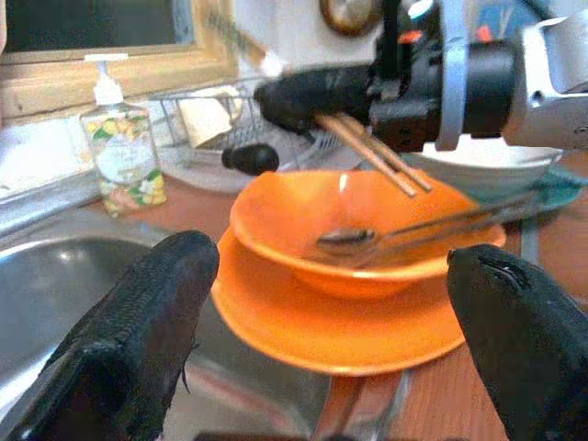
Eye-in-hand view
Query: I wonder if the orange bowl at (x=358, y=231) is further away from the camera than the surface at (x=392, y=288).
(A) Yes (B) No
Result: A
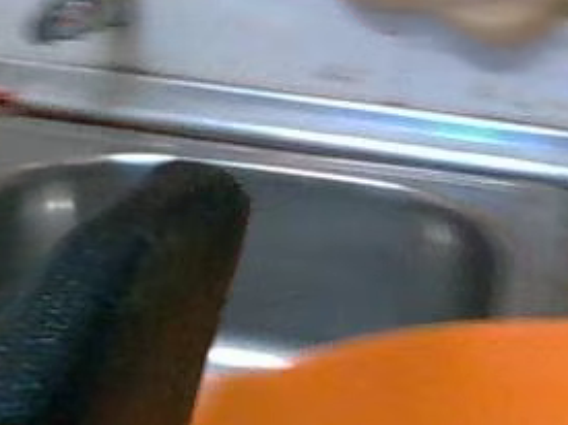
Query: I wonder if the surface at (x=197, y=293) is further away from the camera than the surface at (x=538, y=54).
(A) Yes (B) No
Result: B
